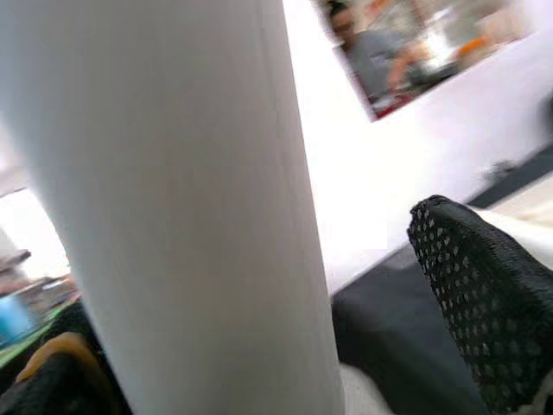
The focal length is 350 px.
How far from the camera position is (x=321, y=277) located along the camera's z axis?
0.222 feet

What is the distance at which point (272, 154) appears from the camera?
0.060m

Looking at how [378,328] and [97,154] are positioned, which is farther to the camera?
[378,328]

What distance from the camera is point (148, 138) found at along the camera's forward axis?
0.053 m

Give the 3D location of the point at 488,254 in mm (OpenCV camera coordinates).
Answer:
(41, 9, 67)

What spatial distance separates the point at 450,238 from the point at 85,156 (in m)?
0.074

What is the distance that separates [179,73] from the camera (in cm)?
5.1

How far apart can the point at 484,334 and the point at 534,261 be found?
0.017 meters

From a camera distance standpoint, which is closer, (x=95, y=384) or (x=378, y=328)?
(x=95, y=384)

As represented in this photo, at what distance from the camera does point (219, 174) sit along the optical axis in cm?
5.6

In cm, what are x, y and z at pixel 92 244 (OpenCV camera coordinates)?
(-3.0, 0.6, 5.7)

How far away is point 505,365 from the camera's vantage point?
61mm

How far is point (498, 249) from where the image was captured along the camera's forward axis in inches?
2.65

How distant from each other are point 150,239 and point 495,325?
0.063m

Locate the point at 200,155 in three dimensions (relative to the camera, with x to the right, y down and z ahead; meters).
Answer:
(-0.012, -0.008, 0.054)

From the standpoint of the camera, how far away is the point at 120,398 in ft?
0.209

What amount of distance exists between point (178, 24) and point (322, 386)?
0.068 meters

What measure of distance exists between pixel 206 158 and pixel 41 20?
0.029 m

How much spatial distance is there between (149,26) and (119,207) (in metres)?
0.027

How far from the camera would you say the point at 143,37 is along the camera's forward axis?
0.161ft
